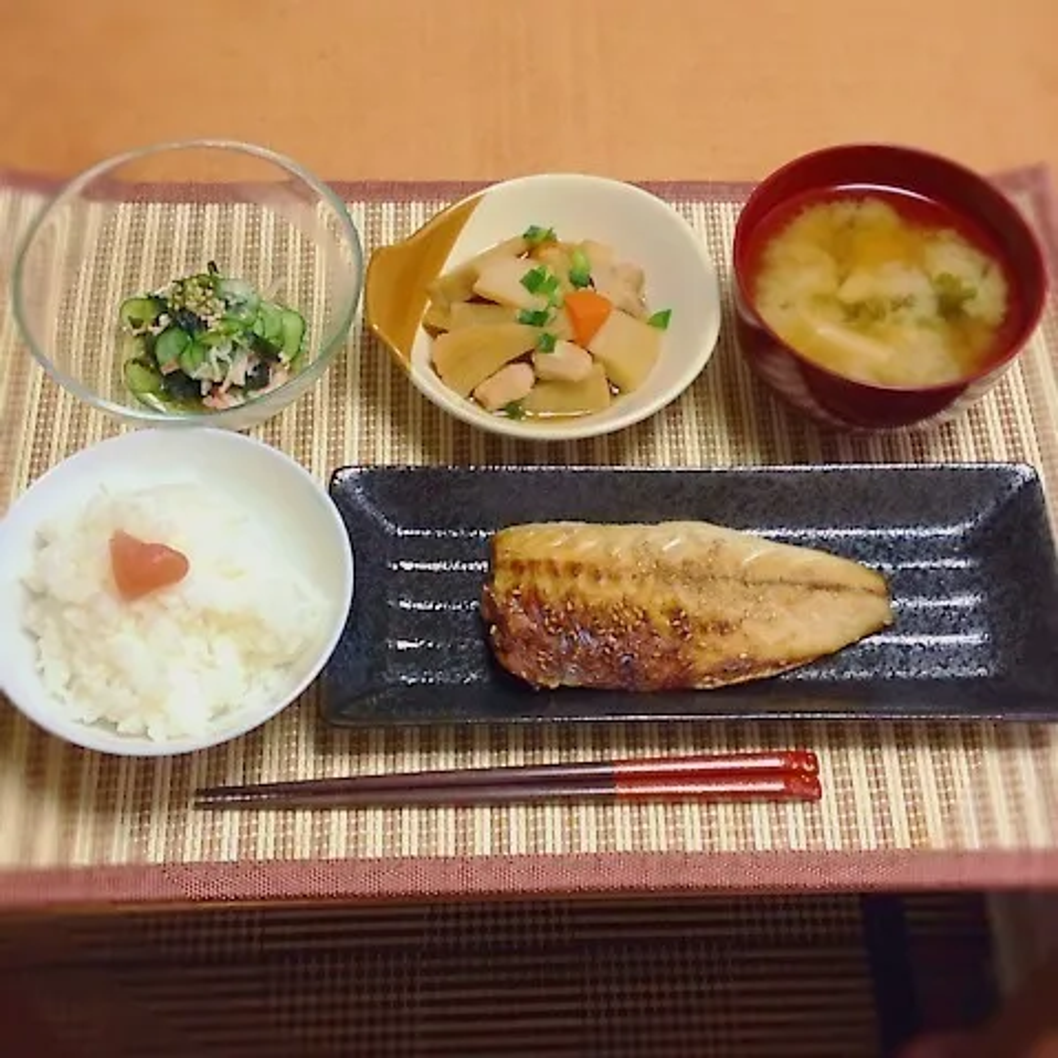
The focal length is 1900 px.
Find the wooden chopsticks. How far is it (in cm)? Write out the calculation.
Location: (548, 785)
Opposite edges: (195, 798), (818, 771)
Span in the image = √((818 - 195)² + (798 - 771)²) = 624 px
Real span ≈ 21.9 cm
Distance from the camera = focal length · real span / span in the image = 1900 · 21.9 / 624 = 66.7 cm
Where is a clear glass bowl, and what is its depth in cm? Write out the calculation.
Location: (180, 241)
Opposite edges: (12, 294), (356, 233)
Span in the image = √((356 - 12)² + (294 - 233)²) = 349 px
Real span ≈ 14.2 cm
Distance from the camera = focal length · real span / span in the image = 1900 · 14.2 / 349 = 77.3 cm
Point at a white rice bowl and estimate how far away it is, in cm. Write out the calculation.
Location: (171, 623)
Opposite edges: (25, 610), (325, 619)
Span in the image = √((325 - 25)² + (619 - 610)²) = 300 px
Real span ≈ 10.4 cm
Distance from the camera = focal length · real span / span in the image = 1900 · 10.4 / 300 = 65.9 cm
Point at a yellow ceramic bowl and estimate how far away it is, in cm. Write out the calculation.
Location: (573, 224)
Opposite edges: (369, 286), (718, 290)
Span in the image = √((718 - 369)² + (290 - 286)²) = 349 px
Real span ≈ 13.8 cm
Distance from the camera = focal length · real span / span in the image = 1900 · 13.8 / 349 = 75.1 cm
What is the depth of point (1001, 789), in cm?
67.9
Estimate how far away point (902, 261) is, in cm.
74.3
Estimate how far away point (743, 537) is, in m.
0.701
